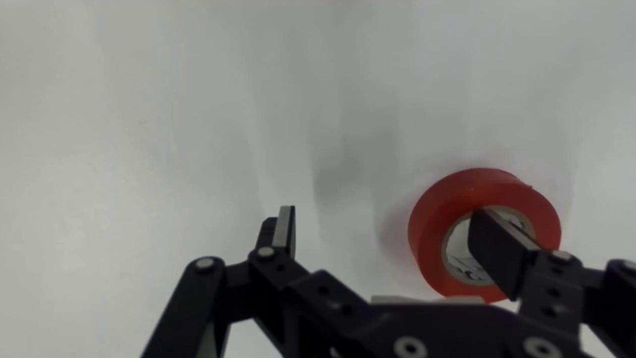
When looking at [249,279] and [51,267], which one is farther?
[51,267]

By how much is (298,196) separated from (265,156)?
0.026 metres

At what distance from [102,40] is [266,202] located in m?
0.101

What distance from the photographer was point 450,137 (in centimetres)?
16.1

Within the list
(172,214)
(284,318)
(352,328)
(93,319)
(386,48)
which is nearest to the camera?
(352,328)

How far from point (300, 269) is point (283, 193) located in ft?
0.228

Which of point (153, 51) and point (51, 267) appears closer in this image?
point (153, 51)

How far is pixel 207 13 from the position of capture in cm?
14.3

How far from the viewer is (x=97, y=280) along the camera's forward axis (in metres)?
0.192

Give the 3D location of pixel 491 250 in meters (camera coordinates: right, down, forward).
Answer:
(0.072, 0.030, 0.145)

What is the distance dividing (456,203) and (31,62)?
19.8cm

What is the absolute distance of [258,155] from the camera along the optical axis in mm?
165

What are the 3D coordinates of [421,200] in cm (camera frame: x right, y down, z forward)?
(5.1, 1.1, 17.0)

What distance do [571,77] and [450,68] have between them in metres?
0.053

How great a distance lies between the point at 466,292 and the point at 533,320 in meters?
0.097

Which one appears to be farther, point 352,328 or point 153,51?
point 153,51

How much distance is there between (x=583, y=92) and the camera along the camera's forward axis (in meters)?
0.154

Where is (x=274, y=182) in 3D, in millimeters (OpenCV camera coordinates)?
(-21, 1, 170)

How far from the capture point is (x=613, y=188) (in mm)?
169

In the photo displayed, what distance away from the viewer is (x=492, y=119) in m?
0.158

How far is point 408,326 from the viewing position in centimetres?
7.7

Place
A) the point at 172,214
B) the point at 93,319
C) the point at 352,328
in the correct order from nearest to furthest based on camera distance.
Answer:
1. the point at 352,328
2. the point at 172,214
3. the point at 93,319

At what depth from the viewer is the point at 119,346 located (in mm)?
209
